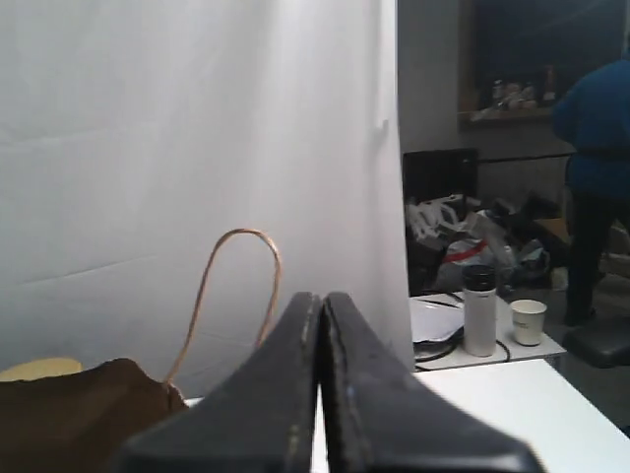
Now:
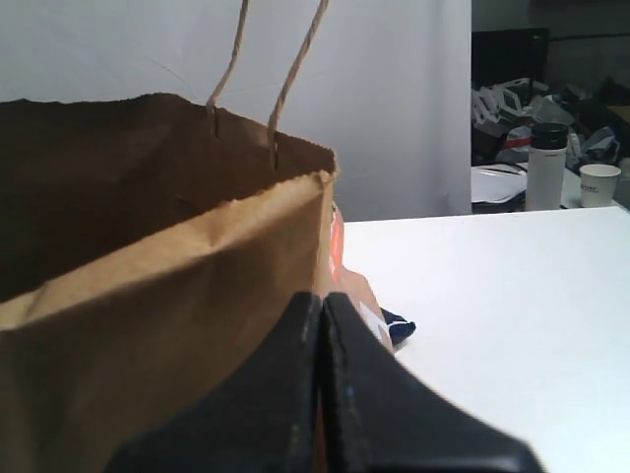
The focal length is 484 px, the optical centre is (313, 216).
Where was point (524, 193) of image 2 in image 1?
[462, 329]
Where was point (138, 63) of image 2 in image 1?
[91, 225]
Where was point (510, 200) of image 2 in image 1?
[451, 337]
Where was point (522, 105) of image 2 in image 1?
[458, 220]
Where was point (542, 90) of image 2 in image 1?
[475, 205]
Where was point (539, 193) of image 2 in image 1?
[476, 333]
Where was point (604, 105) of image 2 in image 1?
[531, 219]
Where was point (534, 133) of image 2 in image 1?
[467, 274]
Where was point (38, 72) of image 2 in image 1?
out of view
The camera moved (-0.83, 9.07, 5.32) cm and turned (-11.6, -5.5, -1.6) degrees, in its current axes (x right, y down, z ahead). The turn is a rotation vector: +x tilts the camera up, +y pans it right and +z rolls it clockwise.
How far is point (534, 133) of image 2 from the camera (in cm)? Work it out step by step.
Match in image 1: (467, 274)
Lens distortion: small
With the camera's turn undone = (467, 274) rotated by (11.6, 5.5, 1.6) degrees = (519, 181)
Parallax in y = 181 - 133 = 48 px
Pixels from centre = 181 - 216 = -35 px
Depth = (focal length * move down - pixels from centre * move ahead) / parallax = (484 * 9.07 - (-35) * 5.32) / 48 = (4389.88 - (-186.2)) / 48 = 4576.08 / 48 = 95.3 cm
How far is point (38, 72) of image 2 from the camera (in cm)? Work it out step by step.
Match in image 1: out of view, so can't triangulate
Depth: about 84.1 cm
